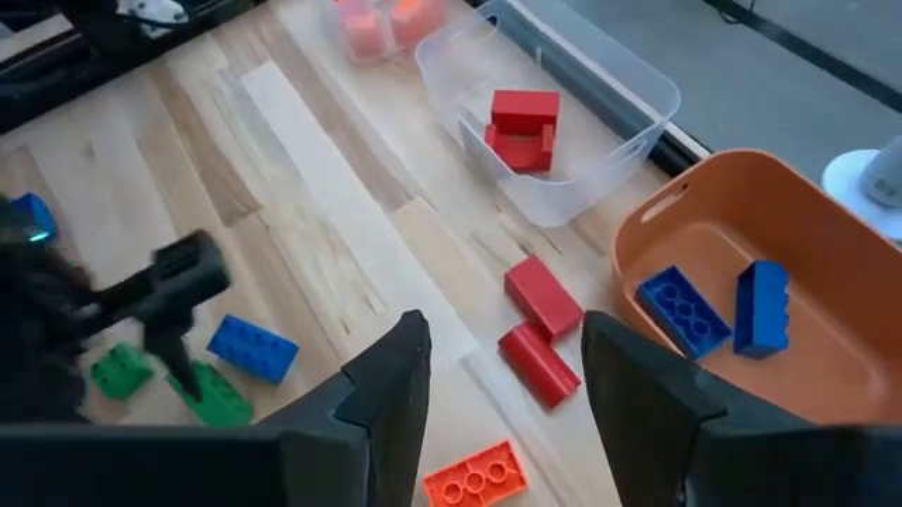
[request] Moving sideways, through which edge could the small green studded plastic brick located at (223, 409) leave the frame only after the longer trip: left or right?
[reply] Right.
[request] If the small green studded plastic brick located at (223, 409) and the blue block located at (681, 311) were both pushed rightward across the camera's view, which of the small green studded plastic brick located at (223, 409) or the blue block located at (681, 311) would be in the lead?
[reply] The blue block.
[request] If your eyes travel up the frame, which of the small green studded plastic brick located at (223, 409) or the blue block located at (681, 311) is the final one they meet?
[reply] The blue block.
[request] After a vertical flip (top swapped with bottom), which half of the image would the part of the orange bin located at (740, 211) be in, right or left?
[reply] Right.
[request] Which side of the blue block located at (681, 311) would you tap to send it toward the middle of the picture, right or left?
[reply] Right.
